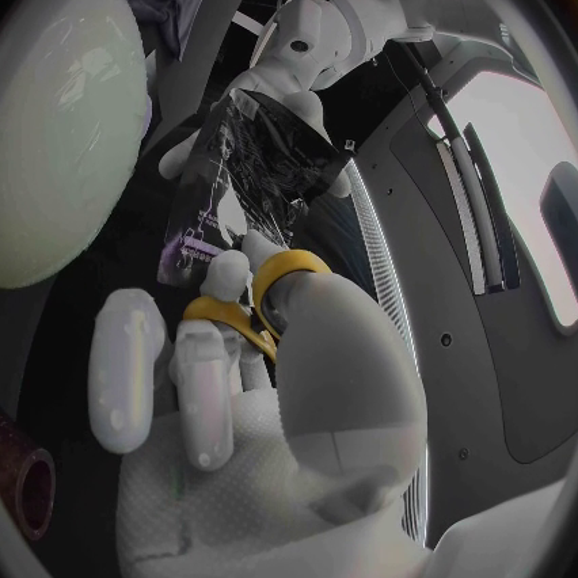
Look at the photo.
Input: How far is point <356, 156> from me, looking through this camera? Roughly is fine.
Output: 97 in
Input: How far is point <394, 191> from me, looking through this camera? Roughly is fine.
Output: 70 in
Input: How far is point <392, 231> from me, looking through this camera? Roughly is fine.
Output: 67 in
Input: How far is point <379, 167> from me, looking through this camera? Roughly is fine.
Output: 80 in
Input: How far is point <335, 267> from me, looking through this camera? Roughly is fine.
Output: 51 in
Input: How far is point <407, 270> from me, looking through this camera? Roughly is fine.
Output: 57 in
